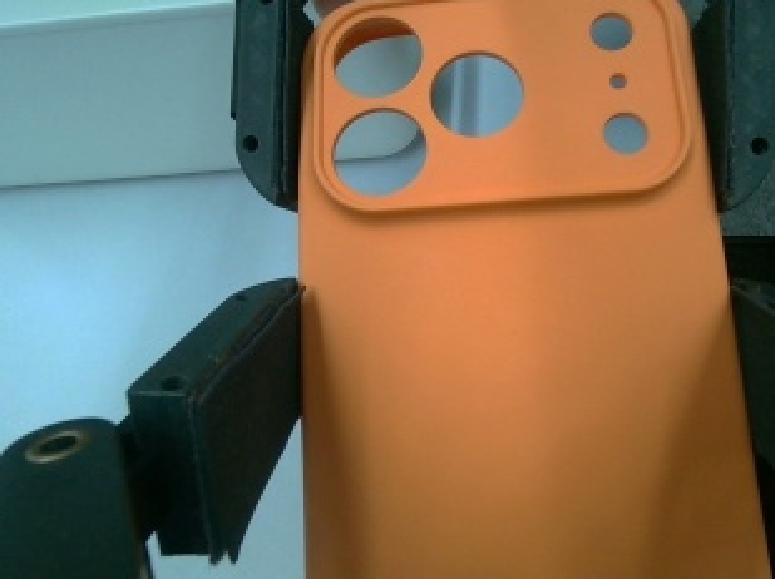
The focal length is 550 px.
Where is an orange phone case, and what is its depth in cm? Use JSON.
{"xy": [525, 429], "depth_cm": 8.5}
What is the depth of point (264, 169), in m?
0.092
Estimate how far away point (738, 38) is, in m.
0.086
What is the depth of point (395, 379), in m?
0.088
